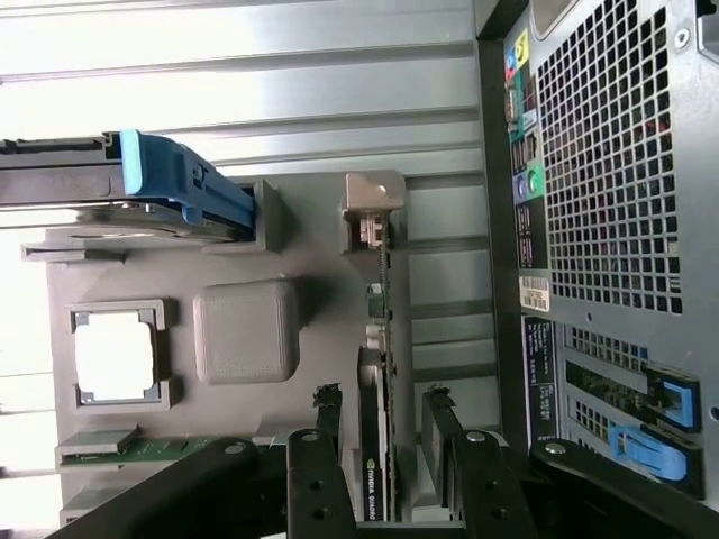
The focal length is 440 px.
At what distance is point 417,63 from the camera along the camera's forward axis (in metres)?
0.270

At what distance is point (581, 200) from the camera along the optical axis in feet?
0.604

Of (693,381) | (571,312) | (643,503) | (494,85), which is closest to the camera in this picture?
(643,503)

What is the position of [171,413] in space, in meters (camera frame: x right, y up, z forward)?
(-0.114, -0.085, 0.268)

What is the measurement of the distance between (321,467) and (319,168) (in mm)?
209

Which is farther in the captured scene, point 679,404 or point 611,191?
point 611,191

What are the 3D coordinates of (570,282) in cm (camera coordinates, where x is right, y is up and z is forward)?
(9.6, -0.3, 19.9)

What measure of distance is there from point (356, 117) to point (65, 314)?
8.41 inches

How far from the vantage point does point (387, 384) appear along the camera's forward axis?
0.635 ft

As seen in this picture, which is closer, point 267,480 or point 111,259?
point 267,480

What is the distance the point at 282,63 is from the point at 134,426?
238mm

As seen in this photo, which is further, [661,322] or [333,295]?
[333,295]

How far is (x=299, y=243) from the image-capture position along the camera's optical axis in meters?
0.268

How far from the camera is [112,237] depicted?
16.5 cm

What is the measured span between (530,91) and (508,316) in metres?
0.122

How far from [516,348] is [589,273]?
0.288 feet

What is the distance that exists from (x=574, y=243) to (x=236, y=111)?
0.205m

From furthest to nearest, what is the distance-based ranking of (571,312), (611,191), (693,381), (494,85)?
(494,85), (571,312), (611,191), (693,381)

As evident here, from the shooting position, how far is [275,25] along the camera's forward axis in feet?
0.882

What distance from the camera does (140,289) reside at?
266 mm

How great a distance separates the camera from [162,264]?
0.266 m

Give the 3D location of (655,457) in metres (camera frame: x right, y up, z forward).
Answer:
(0.095, -0.058, 0.140)

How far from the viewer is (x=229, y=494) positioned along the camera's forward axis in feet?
0.305
